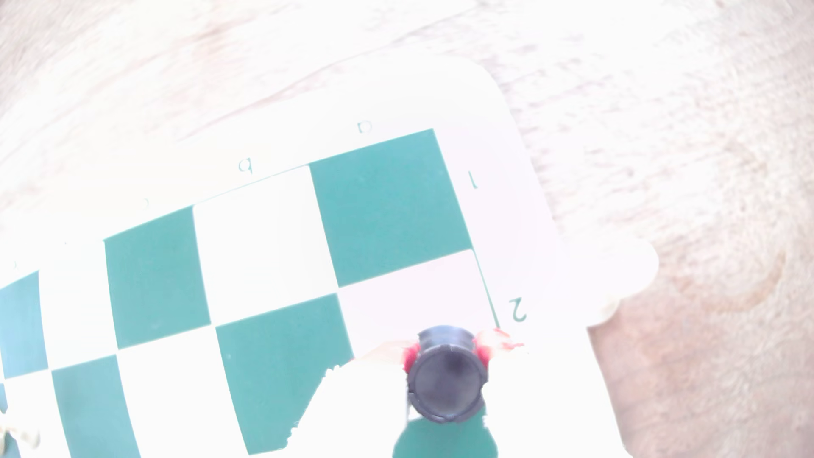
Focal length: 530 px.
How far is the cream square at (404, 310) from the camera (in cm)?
13.6
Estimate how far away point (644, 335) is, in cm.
13.2
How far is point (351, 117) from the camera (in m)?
0.150
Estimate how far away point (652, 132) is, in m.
0.149
